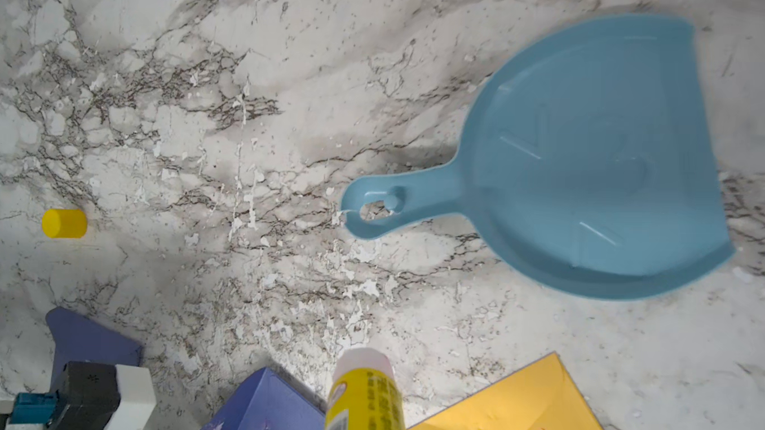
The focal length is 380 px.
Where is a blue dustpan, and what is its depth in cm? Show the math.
Position in the image: (580, 174)
Edge pixels: (506, 63), (548, 285)
Apparent span = √((548 - 506)² + (285 - 63)²) = 226 px
Real span ≈ 12.5 cm
Distance from the camera = focal length × real span / apparent span = 380 × 12.5 / 226 = 21.0 cm
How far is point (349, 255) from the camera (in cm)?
27.6
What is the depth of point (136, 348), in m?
0.345
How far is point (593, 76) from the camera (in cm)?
22.0
